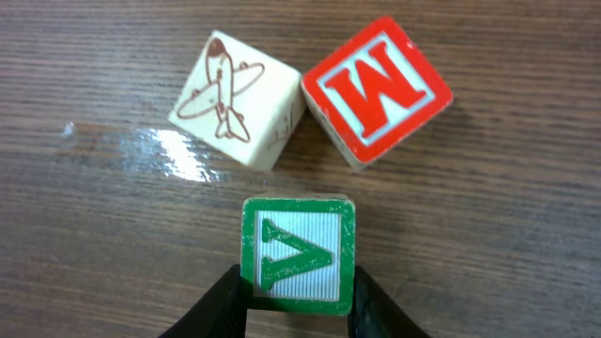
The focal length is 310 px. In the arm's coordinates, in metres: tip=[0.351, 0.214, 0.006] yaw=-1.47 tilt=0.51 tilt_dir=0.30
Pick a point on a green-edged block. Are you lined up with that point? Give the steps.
Green-edged block: pixel (297, 259)
Spot straight below the gripper: (297, 279)
Error right in the picture ≈ 0.002 m
Error up in the picture ≈ 0.010 m
Picture right, in the arm's axes = (cos(yaw), sin(yaw)) = (cos(-1.47), sin(-1.47)) = (0.101, -0.995)
Picture up, in the arm's axes = (-sin(yaw), cos(yaw)) = (0.995, 0.101)
Move = error right · picture right + error up · picture up = 0.002 · (0.101, -0.995) + 0.010 · (0.995, 0.101) = (0.010, -0.001) m
New position = tip + move = (0.351, 0.214) + (0.010, -0.001) = (0.361, 0.213) m
Length of the move = √(0.010² + (-0.001)²) = 0.010 m
Lined up (within 0.02 m)? 0.010 < 0.02, so yes
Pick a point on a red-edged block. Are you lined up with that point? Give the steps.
Red-edged block: pixel (377, 90)
Spot straight below the gripper: (297, 279)
Error right in the picture ≈ 0.023 m
Error up in the picture ≈ 0.055 m
Picture right, in the arm's axes = (cos(yaw), sin(yaw)) = (cos(-1.47), sin(-1.47)) = (0.101, -0.995)
Picture up, in the arm's axes = (-sin(yaw), cos(yaw)) = (0.995, 0.101)
Move = error right · picture right + error up · picture up = 0.023 · (0.101, -0.995) + 0.055 · (0.995, 0.101) = (0.057, -0.017) m
New position = tip + move = (0.351, 0.214) + (0.057, -0.017) = (0.408, 0.197) m
Length of the move = √(0.057² + (-0.017)²) = 0.059 m
Lined up (within 0.02 m)? 0.059 ≥ 0.02, so no
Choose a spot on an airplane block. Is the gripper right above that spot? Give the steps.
Airplane block: pixel (240, 104)
Spot straight below the gripper: (297, 279)
Error right in the picture ≈ -0.015 m
Error up in the picture ≈ 0.053 m
Picture right, in the arm's axes = (cos(yaw), sin(yaw)) = (cos(-1.47), sin(-1.47)) = (0.101, -0.995)
Picture up, in the arm's axes = (-sin(yaw), cos(yaw)) = (0.995, 0.101)
Move = error right · picture right + error up · picture up = -0.015 · (0.101, -0.995) + 0.053 · (0.995, 0.101) = (0.051, 0.020) m
New position = tip + move = (0.351, 0.214) + (0.051, 0.020) = (0.402, 0.234) m
Length of the move = √(0.051² + 0.020²) = 0.055 m
Lined up (within 0.02 m)? 0.055 ≥ 0.02, so no
